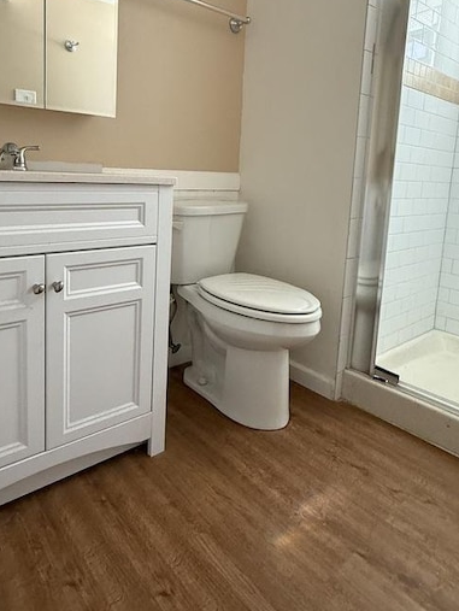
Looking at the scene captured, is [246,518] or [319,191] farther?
[319,191]

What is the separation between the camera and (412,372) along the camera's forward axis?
2.13 meters

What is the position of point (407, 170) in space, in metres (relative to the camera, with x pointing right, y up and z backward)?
(0.82, 0.65, -1.98)

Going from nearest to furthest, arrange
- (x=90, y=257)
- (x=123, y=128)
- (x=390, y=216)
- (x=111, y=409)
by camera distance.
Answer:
(x=90, y=257)
(x=111, y=409)
(x=123, y=128)
(x=390, y=216)

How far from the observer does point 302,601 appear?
1.05m

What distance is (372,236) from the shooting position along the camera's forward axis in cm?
173

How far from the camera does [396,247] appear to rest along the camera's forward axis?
2.06 metres

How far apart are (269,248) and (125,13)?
118cm

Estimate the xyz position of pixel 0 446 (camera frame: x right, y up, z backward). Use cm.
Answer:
(-56, -33, -103)

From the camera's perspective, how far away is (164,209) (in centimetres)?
118

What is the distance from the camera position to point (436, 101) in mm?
2020

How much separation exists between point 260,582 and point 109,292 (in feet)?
2.46

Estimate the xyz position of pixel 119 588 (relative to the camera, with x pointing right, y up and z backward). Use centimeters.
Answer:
(-25, -59, -101)

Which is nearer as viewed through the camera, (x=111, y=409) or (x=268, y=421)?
(x=111, y=409)

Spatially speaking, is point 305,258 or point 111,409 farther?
point 305,258

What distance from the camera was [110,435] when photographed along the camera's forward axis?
4.12 feet

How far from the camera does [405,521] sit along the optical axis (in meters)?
1.31

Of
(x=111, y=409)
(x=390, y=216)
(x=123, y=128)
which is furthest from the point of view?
(x=390, y=216)

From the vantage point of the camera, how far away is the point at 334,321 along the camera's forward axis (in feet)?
5.91

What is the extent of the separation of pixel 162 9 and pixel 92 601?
1.92m

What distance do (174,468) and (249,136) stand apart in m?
1.46

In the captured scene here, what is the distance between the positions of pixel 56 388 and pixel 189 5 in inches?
64.0

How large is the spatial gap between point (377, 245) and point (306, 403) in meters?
0.70
